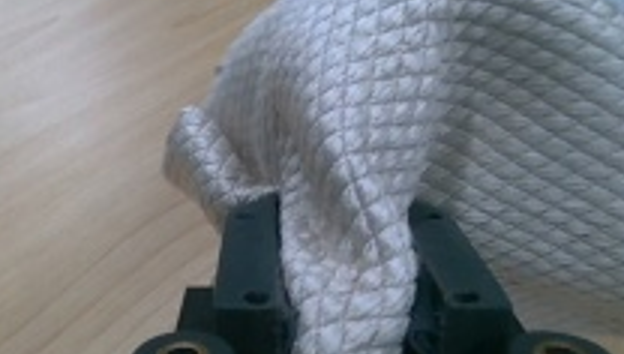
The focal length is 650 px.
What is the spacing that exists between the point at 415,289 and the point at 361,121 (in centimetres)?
2.5

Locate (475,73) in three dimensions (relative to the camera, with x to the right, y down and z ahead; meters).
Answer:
(0.024, -0.015, 0.099)

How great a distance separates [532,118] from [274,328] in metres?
0.053

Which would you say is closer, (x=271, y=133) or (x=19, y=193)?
(x=271, y=133)

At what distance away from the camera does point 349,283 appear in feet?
0.282

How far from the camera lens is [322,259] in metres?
0.091

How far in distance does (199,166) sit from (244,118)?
0.041 feet

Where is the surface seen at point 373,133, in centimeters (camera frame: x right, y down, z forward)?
(0.9, -0.6, 9.4)

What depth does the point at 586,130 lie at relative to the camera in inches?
4.59

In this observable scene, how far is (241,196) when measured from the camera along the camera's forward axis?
10.9cm

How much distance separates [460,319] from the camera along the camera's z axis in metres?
0.076

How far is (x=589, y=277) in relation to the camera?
10.4 cm

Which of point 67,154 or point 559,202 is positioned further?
point 67,154

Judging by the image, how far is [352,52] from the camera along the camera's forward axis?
97 mm

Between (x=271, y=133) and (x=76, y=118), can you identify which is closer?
(x=271, y=133)

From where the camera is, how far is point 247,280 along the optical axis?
0.081 meters

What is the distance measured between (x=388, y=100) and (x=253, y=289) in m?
0.035
